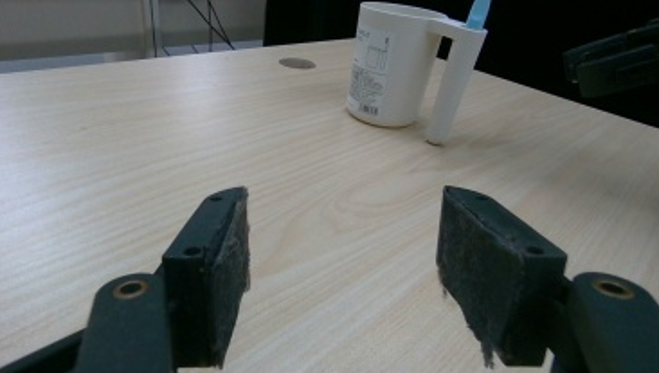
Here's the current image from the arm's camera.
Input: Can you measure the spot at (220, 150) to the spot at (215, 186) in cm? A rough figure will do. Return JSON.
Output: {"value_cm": 5}
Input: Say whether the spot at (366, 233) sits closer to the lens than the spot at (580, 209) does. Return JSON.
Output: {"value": true}
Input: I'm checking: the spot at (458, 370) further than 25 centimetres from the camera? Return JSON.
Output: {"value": false}
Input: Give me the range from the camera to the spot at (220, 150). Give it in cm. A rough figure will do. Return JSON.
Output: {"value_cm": 28}
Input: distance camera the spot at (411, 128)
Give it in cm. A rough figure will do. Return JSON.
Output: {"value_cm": 37}
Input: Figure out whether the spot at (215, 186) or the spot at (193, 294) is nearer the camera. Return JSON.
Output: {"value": "spot at (193, 294)"}
